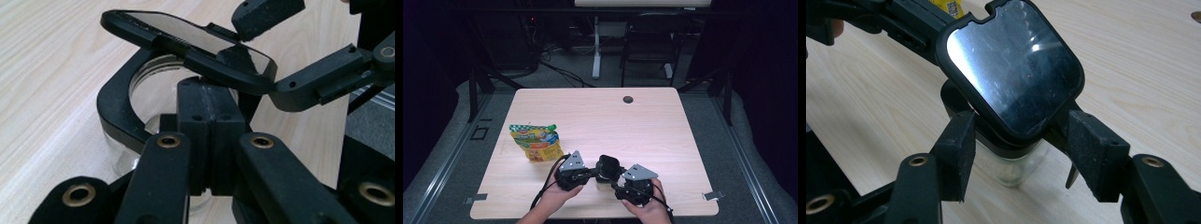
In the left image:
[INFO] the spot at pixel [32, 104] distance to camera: 0.217 metres.
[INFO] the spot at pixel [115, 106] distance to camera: 0.130 metres.
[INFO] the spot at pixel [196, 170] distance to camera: 0.084 metres.
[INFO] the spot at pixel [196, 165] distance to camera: 0.084 metres.
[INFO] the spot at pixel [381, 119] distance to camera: 1.112 metres.
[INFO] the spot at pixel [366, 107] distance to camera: 1.136 metres.
